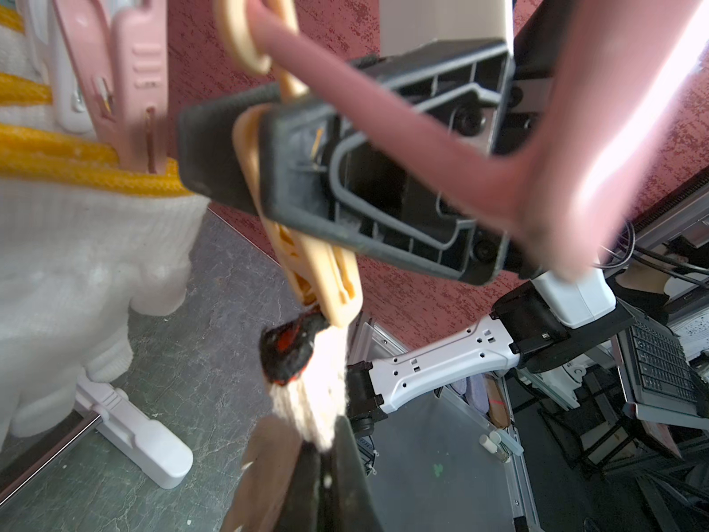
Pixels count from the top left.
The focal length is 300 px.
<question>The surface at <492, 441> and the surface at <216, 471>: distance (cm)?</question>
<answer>The actual distance between the surface at <492, 441> and the surface at <216, 471> is close to 64.5 centimetres.</answer>
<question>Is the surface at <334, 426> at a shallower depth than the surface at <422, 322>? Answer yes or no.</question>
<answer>yes</answer>
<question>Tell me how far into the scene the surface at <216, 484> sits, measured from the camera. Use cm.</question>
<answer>Relative to the camera, the surface at <216, 484> sits at a depth of 37.5 centimetres.</answer>
